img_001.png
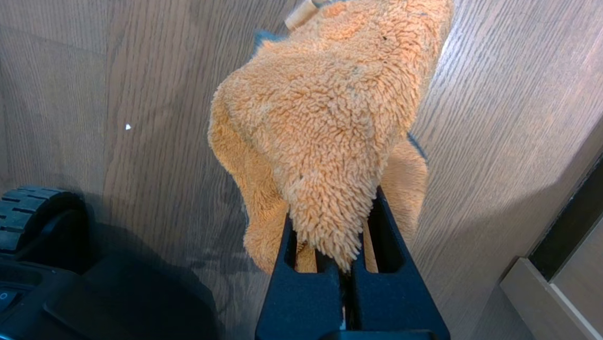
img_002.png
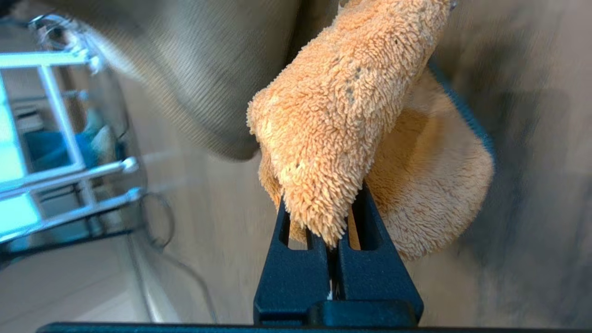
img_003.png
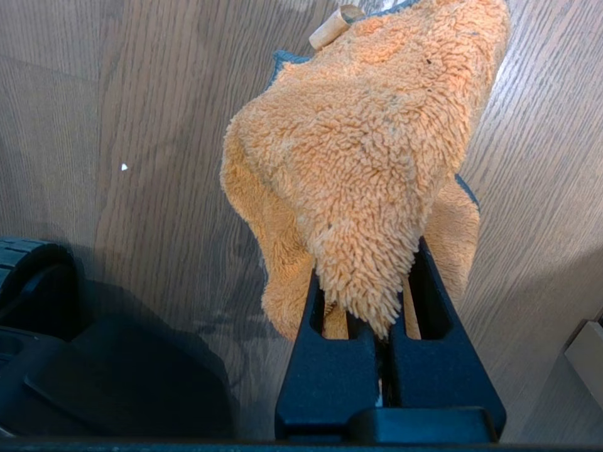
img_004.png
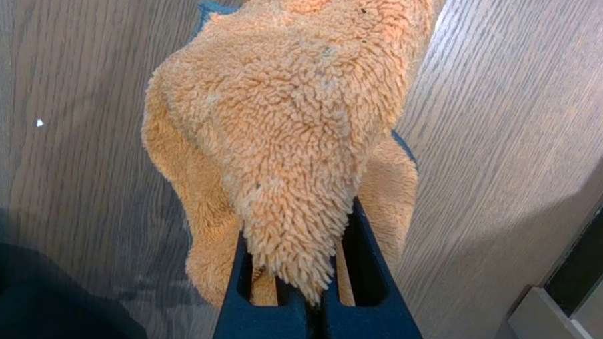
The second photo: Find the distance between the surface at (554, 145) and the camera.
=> 15.1 centimeters
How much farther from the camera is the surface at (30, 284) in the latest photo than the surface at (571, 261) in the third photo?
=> 6.7 centimeters
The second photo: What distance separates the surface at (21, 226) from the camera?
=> 96.8 centimeters
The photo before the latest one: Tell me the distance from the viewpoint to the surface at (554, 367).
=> 48.5 centimeters
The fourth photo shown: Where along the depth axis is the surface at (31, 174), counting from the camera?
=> 44.2 centimeters
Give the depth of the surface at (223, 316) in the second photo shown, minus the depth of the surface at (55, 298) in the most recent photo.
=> 29.5 centimeters
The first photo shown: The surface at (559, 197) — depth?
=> 43.0 centimeters
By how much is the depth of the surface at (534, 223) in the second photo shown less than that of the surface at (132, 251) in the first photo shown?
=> 35.8 centimeters
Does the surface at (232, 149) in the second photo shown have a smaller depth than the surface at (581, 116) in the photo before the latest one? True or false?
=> true
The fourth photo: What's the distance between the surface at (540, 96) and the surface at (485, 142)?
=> 6.0 centimeters
